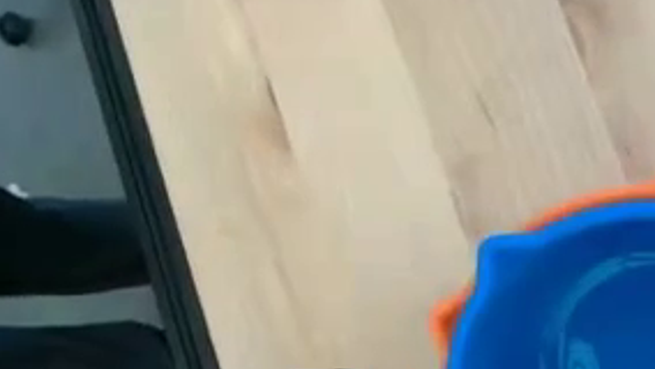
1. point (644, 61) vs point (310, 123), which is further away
Point (310, 123).
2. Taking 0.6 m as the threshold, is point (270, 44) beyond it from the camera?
No.
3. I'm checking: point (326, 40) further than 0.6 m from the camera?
No.
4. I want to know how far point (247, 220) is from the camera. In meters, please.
About 0.265 m.
